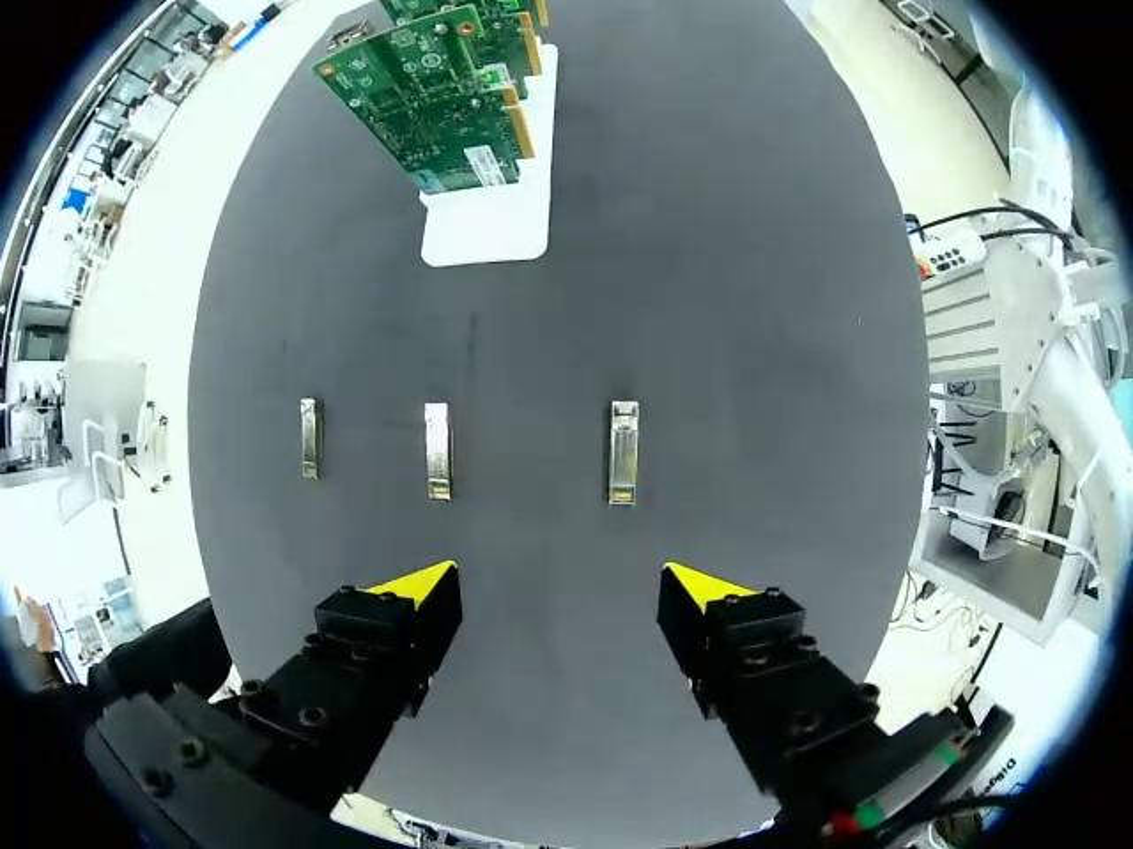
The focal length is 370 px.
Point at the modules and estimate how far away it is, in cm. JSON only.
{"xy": [438, 448], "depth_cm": 21.0}
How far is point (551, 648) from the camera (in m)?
0.214
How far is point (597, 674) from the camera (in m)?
0.212
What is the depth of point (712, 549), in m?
0.203
